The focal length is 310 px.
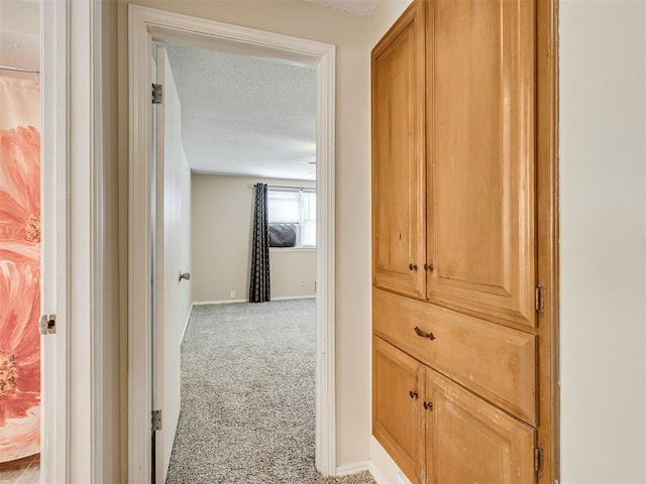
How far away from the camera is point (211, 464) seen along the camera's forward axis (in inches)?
67.1

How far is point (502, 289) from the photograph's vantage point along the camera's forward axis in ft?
2.96

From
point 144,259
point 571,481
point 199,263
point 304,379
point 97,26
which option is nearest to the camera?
point 571,481

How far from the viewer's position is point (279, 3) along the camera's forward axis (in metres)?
1.54

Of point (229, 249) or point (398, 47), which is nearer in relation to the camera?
point (398, 47)

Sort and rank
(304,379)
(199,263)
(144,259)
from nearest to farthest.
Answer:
(144,259) < (304,379) < (199,263)

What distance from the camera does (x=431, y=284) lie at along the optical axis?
3.96 feet

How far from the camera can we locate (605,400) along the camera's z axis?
683 millimetres

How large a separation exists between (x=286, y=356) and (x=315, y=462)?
1656 millimetres

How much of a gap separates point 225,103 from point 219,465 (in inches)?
108

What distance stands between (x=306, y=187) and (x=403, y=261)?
5450mm

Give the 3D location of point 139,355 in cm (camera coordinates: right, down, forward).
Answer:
(-79, 49, 135)

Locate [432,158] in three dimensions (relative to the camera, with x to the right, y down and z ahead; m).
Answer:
(0.42, -0.32, 1.20)

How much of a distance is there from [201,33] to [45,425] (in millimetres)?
1591

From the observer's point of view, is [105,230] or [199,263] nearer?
[105,230]

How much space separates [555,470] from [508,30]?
3.83ft

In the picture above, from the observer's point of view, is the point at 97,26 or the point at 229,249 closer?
the point at 97,26

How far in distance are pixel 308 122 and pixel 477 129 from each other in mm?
2633

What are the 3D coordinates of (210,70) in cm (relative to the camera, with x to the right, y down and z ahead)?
(-81, -124, 225)

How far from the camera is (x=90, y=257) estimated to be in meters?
0.99

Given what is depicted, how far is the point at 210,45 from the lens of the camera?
4.91ft

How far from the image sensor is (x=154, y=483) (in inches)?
57.6

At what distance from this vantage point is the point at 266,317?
16.3 feet
